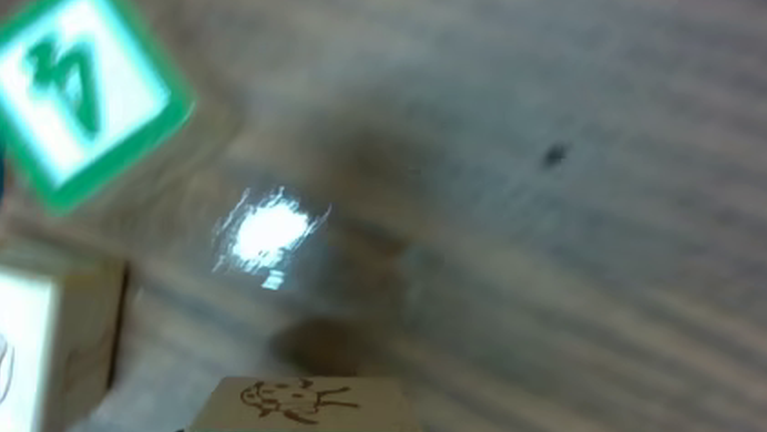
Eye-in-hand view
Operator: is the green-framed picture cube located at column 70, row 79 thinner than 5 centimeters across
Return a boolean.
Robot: true
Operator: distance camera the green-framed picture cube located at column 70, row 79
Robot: The green-framed picture cube located at column 70, row 79 is at a depth of 9.2 centimeters.
